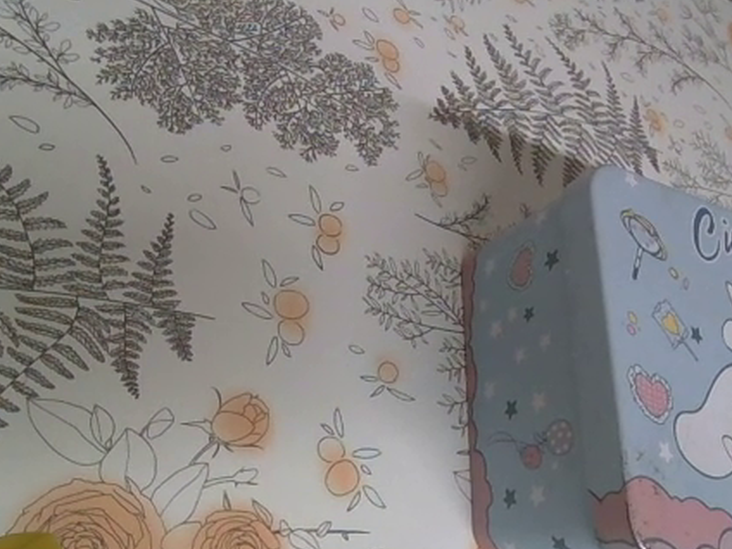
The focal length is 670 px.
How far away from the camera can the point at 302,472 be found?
21.5 centimetres

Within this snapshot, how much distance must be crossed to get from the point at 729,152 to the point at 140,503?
40.5cm

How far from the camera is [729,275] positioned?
0.779 feet

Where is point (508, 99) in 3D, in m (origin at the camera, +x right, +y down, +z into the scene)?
(0.070, -0.086, 0.333)

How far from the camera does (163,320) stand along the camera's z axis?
0.211 metres

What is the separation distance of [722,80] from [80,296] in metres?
0.434

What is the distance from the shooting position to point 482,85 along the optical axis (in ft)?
1.072

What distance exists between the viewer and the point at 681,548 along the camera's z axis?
0.181 m

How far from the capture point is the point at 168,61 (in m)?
0.246

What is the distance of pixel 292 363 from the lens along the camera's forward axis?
8.93 inches

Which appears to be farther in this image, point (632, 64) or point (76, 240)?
point (632, 64)

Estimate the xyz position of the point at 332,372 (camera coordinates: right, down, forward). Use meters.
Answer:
(-0.012, 0.034, 0.233)

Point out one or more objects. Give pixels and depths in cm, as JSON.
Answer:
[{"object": "tin", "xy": [693, 382], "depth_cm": 20.8}]

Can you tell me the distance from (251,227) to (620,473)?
144 millimetres

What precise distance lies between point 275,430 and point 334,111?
131 millimetres

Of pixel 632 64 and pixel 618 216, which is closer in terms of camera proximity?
pixel 618 216

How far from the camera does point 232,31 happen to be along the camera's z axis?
10.41 inches

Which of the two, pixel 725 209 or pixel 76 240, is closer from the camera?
pixel 76 240
